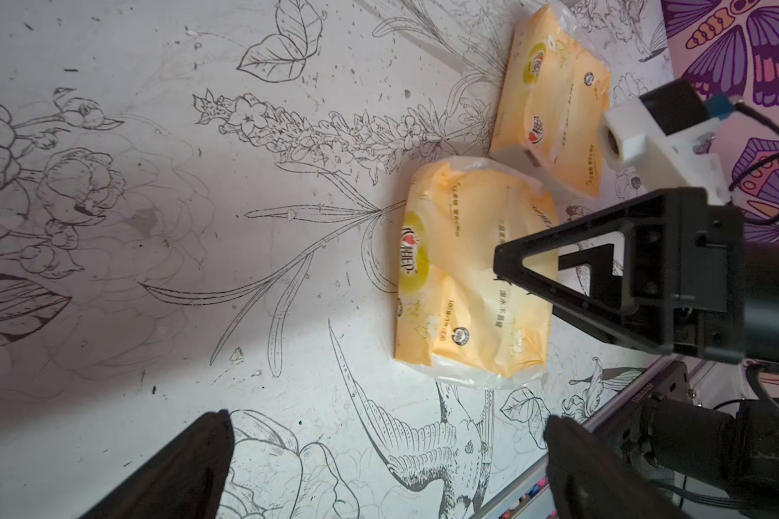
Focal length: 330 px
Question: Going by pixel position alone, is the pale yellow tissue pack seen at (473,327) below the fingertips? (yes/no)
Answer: No.

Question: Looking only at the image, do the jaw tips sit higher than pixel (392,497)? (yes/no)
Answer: Yes.

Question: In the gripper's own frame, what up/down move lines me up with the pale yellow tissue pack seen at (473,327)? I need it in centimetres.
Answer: 4.5 cm down.

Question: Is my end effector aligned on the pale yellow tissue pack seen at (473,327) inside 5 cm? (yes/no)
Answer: No.

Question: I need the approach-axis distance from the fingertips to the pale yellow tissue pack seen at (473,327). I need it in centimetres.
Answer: 9.7 cm.

